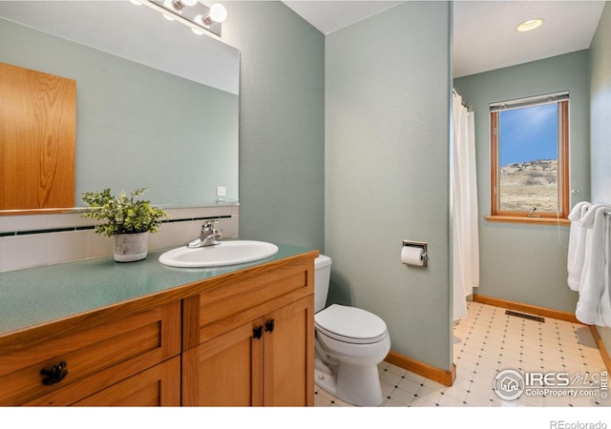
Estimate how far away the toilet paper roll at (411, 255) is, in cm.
175.1
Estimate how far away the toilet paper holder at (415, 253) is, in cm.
175.7
